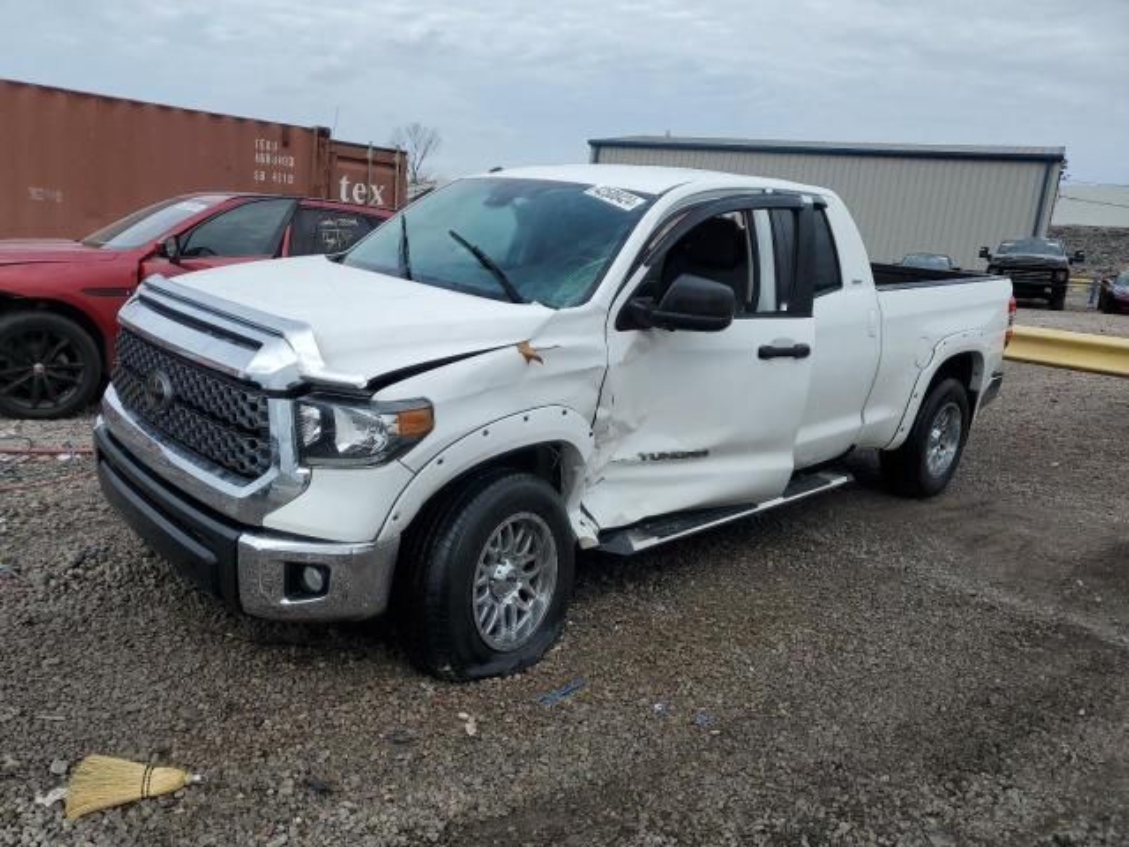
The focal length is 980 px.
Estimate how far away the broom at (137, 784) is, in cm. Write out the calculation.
Endpoints: (64, 811), (195, 776)
Real size ≈ 39.0 cm
Apparent size = √((195 - 64)² + (811 - 776)²) = 136 px
Distance from the camera = focal length × real size / apparent size = 980 × 39.0 / 136 = 281.0 cm
